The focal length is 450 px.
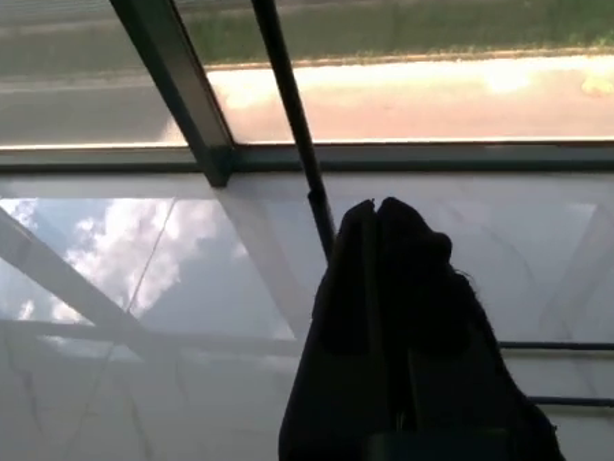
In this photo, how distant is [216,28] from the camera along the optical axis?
1.318 metres

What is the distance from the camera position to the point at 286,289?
141.3cm

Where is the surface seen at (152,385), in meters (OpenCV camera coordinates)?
(-0.443, 0.445, 1.313)

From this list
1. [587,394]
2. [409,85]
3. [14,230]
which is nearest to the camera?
[587,394]

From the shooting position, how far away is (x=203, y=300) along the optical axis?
1443mm

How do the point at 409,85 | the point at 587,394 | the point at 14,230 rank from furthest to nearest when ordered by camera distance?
1. the point at 14,230
2. the point at 409,85
3. the point at 587,394

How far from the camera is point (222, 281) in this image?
1471mm

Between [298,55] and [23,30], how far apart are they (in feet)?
2.781

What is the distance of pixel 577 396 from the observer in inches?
42.71

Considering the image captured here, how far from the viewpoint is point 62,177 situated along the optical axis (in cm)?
188.6

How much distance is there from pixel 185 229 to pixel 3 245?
2.318 ft

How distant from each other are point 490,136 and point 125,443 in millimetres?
1468

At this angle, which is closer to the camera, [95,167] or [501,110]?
[501,110]

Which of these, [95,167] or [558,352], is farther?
[95,167]

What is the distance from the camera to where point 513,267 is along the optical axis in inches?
51.64

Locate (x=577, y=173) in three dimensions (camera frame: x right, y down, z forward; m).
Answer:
(0.922, -0.196, 1.456)

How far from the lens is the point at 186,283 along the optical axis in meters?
1.487

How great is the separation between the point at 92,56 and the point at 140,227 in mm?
587

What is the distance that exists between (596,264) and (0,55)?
1990 mm

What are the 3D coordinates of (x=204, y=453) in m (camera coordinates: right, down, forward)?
(-0.266, 0.582, 1.183)

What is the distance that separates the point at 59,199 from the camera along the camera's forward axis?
1.818 m

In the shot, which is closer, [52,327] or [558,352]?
[558,352]

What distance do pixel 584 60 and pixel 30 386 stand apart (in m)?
1.892
